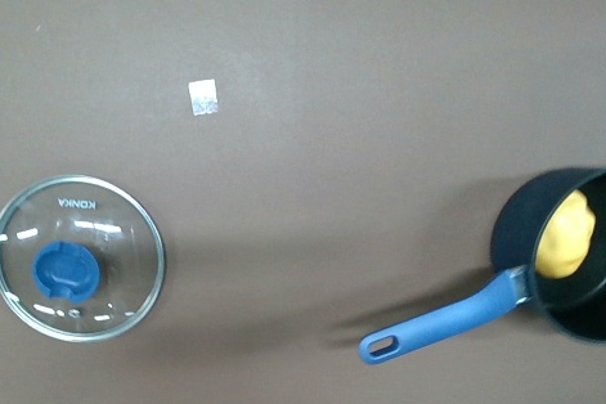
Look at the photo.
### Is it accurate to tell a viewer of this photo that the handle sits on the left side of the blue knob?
no

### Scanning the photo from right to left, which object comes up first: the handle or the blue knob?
the handle

